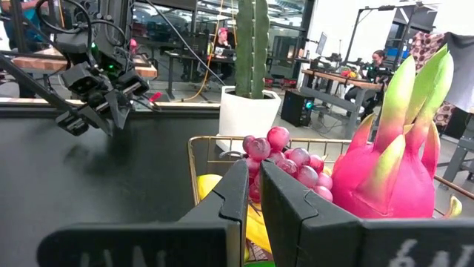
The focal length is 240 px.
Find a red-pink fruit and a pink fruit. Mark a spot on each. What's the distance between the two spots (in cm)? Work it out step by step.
Red-pink fruit: pixel (278, 133), depth ≈ 19.4 cm
Pink fruit: pixel (259, 145), depth ≈ 19.0 cm
Offset in the image plane ≈ 1.8 cm
Depth offset = 19.4 − 19.0 = 0.4 cm
Total distance = √(offset in the image plane² + depth offset²) = √(1.8² + 0.4²) = 1.8 cm
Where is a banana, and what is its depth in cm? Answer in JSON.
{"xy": [261, 234], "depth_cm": 21.0}
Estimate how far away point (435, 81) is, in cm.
18.4
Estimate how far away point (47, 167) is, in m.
0.405
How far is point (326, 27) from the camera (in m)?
4.878
